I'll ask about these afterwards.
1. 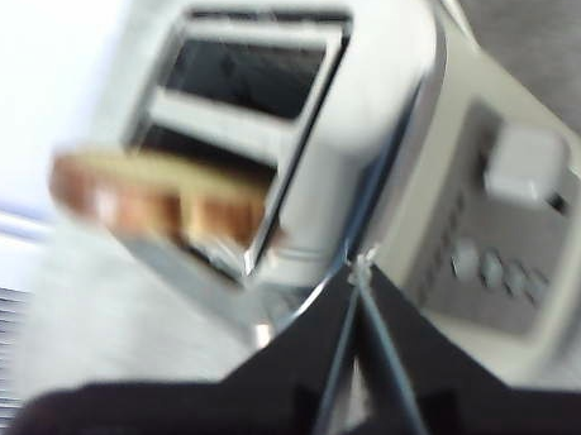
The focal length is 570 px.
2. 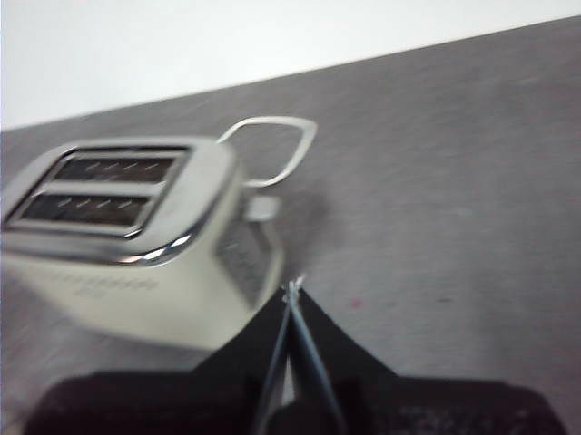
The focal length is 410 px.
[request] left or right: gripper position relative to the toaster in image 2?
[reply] right
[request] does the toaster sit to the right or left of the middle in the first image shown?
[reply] right
